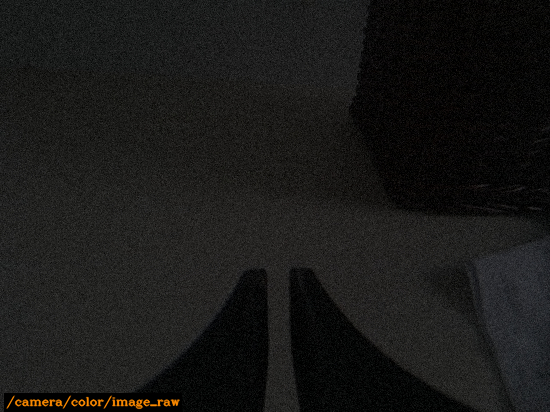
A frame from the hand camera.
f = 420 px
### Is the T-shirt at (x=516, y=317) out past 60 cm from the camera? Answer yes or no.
No.

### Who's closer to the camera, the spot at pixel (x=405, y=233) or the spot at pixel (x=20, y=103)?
The spot at pixel (x=405, y=233).

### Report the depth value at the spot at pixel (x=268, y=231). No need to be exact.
38 cm.

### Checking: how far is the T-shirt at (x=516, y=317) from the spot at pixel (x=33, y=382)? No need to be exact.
32 cm.

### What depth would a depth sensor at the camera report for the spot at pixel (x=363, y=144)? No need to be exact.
54 cm.

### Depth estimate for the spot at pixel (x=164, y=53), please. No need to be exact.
66 cm.

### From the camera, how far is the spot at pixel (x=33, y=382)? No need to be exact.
25 cm.

